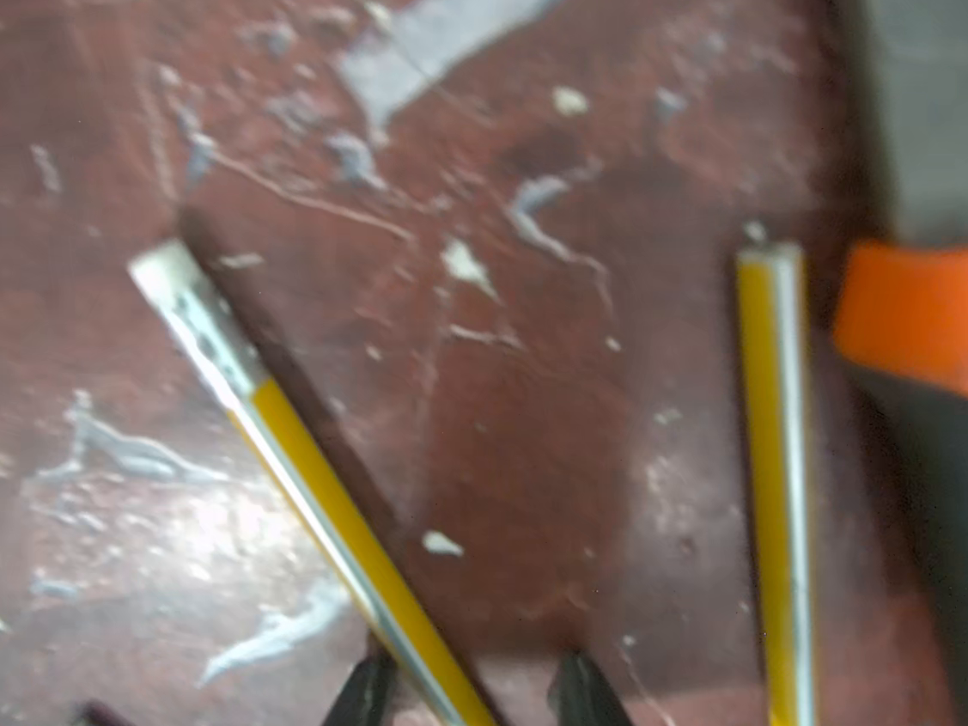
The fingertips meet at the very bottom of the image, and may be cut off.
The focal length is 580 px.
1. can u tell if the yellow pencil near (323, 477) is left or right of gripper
Left.
